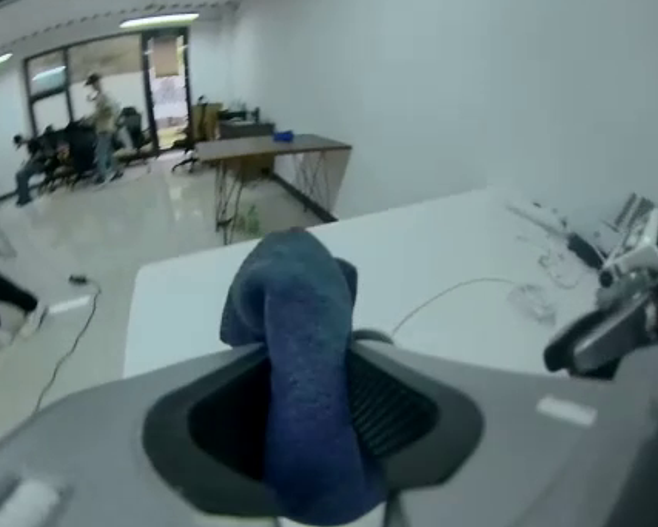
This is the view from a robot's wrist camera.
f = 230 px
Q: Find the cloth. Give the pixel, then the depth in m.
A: (298, 333), 0.09 metres
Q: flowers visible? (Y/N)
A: N
